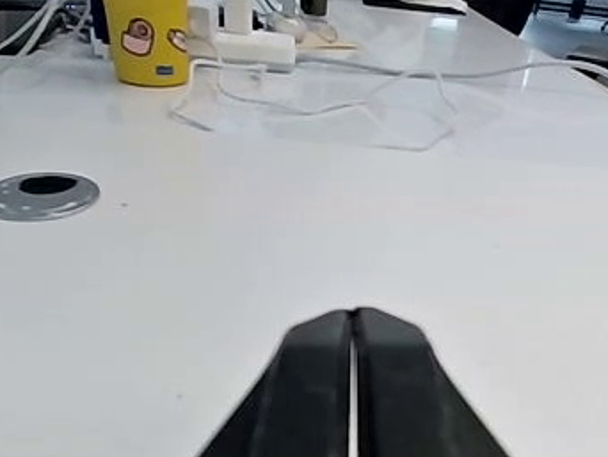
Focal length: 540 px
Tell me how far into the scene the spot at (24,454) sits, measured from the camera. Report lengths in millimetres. 159
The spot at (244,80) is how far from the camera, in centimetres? 60.4
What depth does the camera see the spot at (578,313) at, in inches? 9.6
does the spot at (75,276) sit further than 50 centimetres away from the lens No
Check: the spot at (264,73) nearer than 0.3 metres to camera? No
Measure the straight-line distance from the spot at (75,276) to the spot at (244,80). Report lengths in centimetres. 39.8
